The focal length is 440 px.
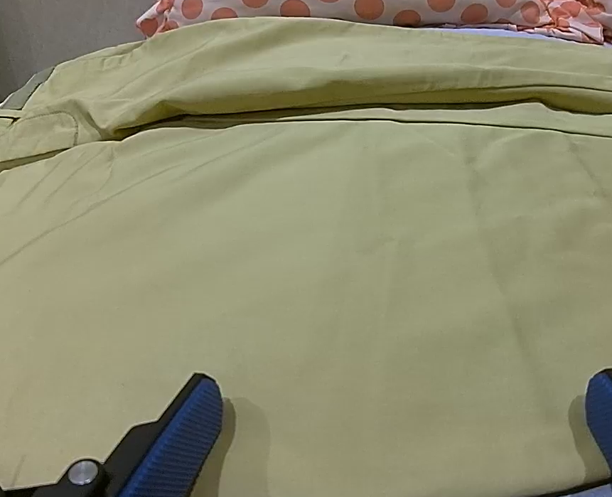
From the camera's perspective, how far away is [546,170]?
0.176 m

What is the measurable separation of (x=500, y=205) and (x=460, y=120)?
77mm

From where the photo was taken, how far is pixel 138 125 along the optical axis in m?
0.261

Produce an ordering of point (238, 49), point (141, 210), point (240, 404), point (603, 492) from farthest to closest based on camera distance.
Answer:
point (238, 49)
point (141, 210)
point (240, 404)
point (603, 492)

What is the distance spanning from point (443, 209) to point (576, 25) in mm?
370

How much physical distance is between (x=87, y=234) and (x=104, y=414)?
9.9cm

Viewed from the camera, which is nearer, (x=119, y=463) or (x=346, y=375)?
(x=119, y=463)

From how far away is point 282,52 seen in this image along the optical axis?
1.110 feet

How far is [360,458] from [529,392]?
0.049 meters

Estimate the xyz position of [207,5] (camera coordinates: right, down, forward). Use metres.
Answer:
(-0.114, -0.246, 0.394)

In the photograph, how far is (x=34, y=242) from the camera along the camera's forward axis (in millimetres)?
195

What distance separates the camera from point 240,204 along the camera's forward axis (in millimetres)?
188

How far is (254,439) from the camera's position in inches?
4.23

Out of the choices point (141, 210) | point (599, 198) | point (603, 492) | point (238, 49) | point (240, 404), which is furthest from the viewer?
point (238, 49)

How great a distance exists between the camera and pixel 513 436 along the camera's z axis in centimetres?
9.3

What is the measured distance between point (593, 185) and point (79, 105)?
1.077 feet

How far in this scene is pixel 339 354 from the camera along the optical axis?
0.123 meters

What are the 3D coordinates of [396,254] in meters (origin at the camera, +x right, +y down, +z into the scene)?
(0.031, 0.002, 0.150)

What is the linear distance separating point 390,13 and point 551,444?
0.407m

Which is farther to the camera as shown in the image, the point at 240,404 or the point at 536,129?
the point at 536,129

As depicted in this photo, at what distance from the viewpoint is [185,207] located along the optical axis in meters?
0.193

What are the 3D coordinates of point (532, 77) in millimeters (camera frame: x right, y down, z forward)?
(131, -105, 222)

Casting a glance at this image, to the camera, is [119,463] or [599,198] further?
[599,198]
